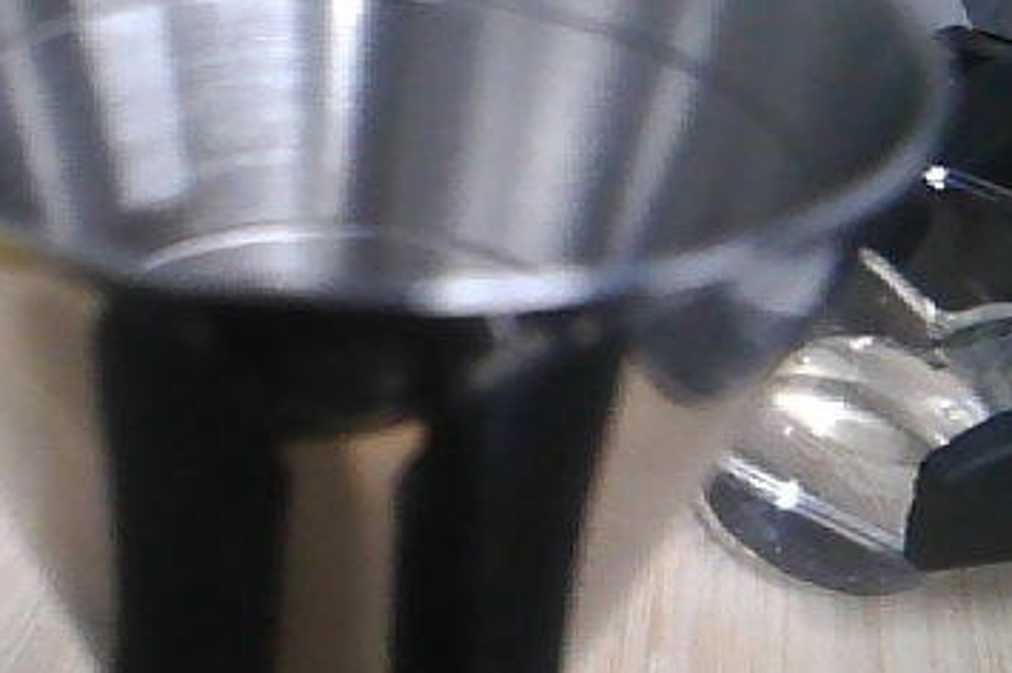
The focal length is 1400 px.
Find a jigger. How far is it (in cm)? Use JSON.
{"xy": [349, 203], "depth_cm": 11.7}
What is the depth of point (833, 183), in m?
0.091
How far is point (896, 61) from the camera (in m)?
0.088
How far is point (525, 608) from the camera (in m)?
0.066
